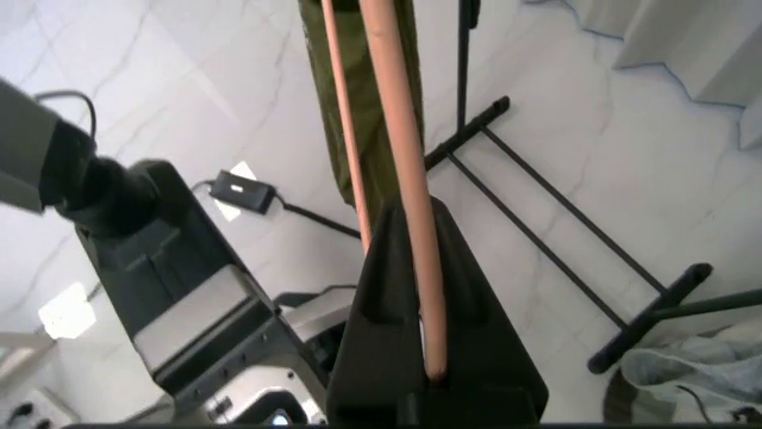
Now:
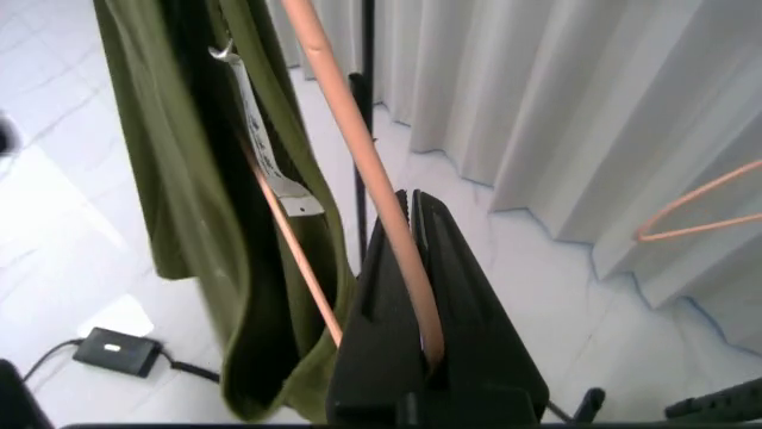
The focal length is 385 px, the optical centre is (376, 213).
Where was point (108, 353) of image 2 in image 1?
[235, 192]
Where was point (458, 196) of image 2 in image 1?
[573, 52]
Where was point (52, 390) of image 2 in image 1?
hidden
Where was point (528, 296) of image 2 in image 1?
[641, 165]
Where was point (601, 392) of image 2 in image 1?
[708, 268]
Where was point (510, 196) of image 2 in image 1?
[643, 50]
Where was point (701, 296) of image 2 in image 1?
out of view
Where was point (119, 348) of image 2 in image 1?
[242, 189]
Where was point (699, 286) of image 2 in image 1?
out of view
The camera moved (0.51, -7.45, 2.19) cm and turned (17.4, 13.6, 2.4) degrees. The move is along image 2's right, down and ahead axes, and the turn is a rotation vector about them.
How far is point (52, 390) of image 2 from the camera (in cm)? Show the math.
Match in image 1: hidden, so can't triangulate
Depth ≈ 104.6 cm
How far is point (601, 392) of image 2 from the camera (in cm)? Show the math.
Match in image 1: (708, 268)
Lens distortion: too large to triangulate
Depth ≈ 104.4 cm
